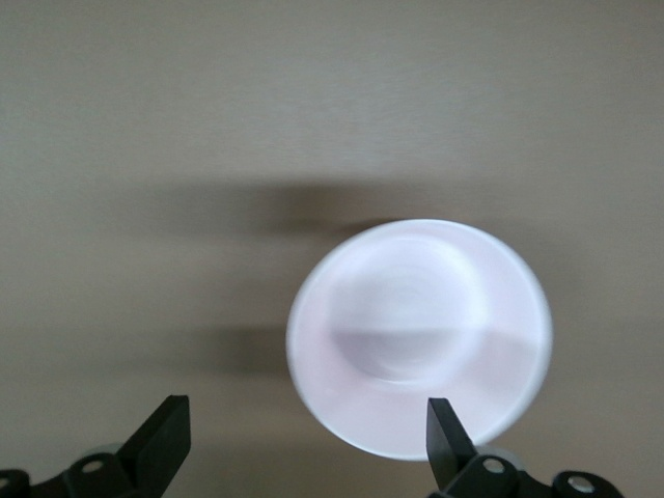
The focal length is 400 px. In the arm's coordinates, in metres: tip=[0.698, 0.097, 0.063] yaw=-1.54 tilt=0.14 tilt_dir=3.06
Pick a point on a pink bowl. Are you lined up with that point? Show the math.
Pink bowl: pixel (418, 337)
Where the gripper would land: (318, 338)
Offset right in the picture ≈ 0.057 m
Offset up in the picture ≈ -0.002 m
Picture right, in the arm's axes = (cos(yaw), sin(yaw)) = (cos(-1.54), sin(-1.54)) = (0.031, -1.000)
Picture up, in the arm's axes = (-sin(yaw), cos(yaw)) = (1.000, 0.031)
Move = offset right * picture right + offset up * picture up = 0.057 * (0.031, -1.000) + (-0.002) * (1.000, 0.031) = (0.000, -0.057) m
Target = tip + move = (0.698, 0.097) + (0.000, -0.057) = (0.698, 0.040) m
Length of the move = sqrt(0.000^2 + (-0.057)^2) = 0.057 m
Lined up (within 0.02 m)? 0.057 >= 0.02, so no
